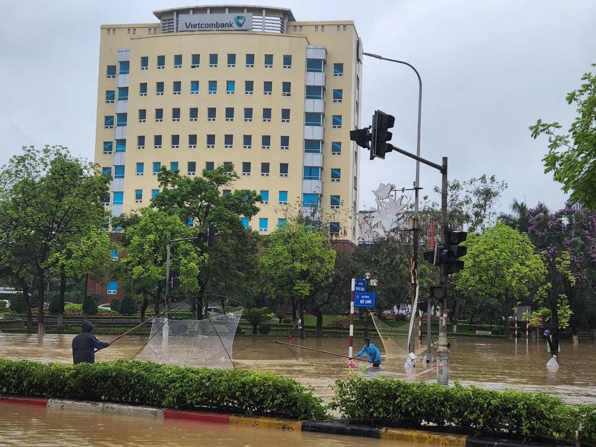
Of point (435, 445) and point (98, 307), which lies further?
point (98, 307)

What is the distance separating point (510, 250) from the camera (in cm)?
6019

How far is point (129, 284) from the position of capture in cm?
6869

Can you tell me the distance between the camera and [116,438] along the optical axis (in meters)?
11.0

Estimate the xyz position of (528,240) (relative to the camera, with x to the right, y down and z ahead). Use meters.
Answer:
(19.79, 1.47, 61.88)

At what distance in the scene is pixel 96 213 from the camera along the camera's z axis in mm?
54375

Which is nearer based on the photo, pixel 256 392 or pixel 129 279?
pixel 256 392

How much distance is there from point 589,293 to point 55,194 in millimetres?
46405

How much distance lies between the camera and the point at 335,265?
5881 centimetres

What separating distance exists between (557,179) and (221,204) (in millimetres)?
37228

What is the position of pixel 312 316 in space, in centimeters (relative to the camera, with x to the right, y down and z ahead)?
(153, 1004, 7800)

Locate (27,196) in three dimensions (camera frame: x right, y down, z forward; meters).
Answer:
(-19.41, -1.90, 51.56)

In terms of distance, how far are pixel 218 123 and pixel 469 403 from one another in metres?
69.7

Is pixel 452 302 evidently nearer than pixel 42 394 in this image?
No

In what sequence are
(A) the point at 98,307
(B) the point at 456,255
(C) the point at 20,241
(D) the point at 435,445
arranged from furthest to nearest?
(A) the point at 98,307
(C) the point at 20,241
(B) the point at 456,255
(D) the point at 435,445

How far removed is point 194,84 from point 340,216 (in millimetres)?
21676

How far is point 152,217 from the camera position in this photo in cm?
4991

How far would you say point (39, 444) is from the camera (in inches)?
405

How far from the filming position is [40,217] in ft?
167

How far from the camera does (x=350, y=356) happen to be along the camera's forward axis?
2534 centimetres

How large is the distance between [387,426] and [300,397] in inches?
63.4

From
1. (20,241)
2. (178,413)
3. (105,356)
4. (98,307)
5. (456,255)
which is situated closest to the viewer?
(178,413)

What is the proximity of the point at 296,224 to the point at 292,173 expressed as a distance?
2282cm
